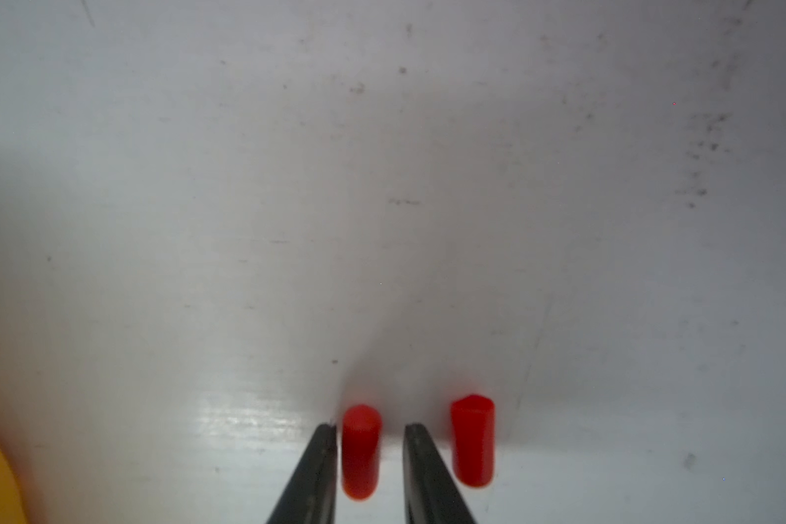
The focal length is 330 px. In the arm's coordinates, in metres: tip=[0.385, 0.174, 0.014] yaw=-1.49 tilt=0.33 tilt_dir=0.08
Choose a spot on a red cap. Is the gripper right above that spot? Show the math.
Red cap: at (472, 410)
Where the gripper would land: (364, 443)
Error right in the picture: about 0.031 m
Error up in the picture: about 0.009 m
Picture right, in the arm's axes = (cos(yaw), sin(yaw)) = (cos(-1.49), sin(-1.49)) = (0.081, -0.997)
Picture up, in the arm's axes = (-sin(yaw), cos(yaw)) = (0.997, 0.081)
Move = error right * picture right + error up * picture up = 0.031 * (0.081, -0.997) + 0.009 * (0.997, 0.081) = (0.011, -0.030) m
Goal = tip + move = (0.385, 0.174) + (0.011, -0.030) = (0.396, 0.144) m
Length of the move = sqrt(0.011^2 + (-0.030)^2) = 0.032 m
Lined up (within 0.02 m)? 0.032 >= 0.02, so no
